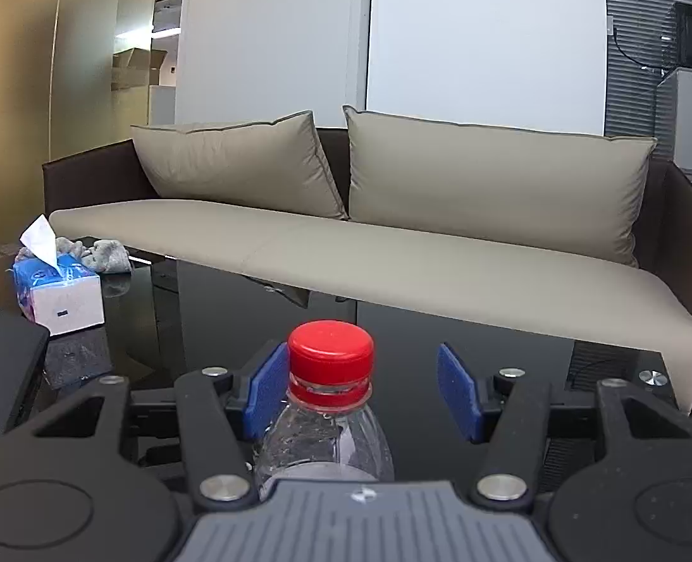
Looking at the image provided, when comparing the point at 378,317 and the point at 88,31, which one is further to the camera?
the point at 88,31

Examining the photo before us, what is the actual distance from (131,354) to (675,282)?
1.24 meters

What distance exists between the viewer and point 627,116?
1.75 m

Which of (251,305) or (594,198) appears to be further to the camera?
(594,198)

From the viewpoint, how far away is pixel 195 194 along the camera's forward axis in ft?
6.14

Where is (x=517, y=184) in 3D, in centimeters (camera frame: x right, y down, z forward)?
(51.1, -28.4, 131.0)

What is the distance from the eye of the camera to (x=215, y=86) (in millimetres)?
2192

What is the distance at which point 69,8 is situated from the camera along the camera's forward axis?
2.83 m

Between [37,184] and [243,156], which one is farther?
[37,184]

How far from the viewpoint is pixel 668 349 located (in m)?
0.76

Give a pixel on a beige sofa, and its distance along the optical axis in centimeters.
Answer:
(400, 245), 130.0 centimeters

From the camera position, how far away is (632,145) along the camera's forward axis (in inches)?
45.72

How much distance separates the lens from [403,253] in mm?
1231

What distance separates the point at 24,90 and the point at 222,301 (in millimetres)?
3325

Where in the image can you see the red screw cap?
(331,351)

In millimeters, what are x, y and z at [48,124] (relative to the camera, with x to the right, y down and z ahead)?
(-2409, -1195, 3057)

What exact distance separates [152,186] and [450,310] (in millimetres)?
1683

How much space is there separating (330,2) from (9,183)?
2779mm

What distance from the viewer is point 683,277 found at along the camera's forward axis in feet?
3.17
